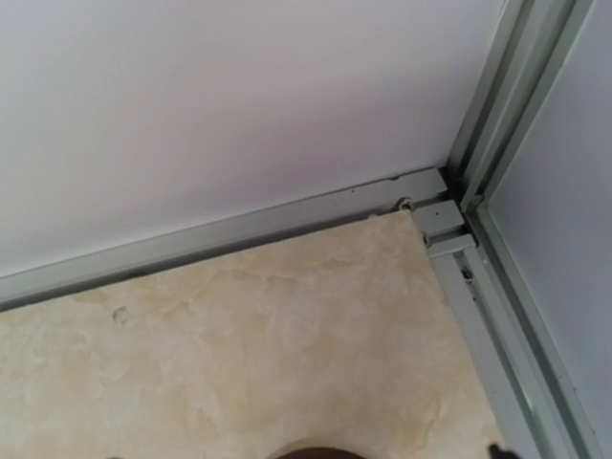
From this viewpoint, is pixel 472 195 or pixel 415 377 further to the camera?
pixel 472 195

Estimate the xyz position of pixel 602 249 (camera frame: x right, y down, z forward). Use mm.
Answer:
(173, 11, 253)

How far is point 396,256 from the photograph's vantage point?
0.31 metres

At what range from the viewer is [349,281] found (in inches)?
11.90

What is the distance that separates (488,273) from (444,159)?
0.09 m

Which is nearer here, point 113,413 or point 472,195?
point 113,413

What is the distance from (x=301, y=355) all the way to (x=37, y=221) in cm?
18.2

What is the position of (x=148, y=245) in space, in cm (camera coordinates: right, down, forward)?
(-10.5, 1.1, 32.6)

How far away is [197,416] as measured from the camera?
10.32 inches

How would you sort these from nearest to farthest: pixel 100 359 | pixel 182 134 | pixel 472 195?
pixel 182 134, pixel 100 359, pixel 472 195

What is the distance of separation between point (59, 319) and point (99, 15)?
19.4 cm

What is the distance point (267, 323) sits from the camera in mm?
289

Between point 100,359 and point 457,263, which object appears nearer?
point 100,359

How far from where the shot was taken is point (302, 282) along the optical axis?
0.992ft

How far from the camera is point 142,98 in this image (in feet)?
0.75

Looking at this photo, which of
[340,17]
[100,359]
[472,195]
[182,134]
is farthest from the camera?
[472,195]

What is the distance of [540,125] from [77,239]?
0.31 m

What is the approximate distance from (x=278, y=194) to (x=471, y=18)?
167 millimetres

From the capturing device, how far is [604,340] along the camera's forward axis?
10.43 inches

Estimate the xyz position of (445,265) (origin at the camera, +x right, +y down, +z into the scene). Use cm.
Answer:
(9.8, 2.4, 32.4)

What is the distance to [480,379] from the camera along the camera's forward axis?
10.91 inches

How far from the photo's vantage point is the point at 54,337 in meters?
0.28
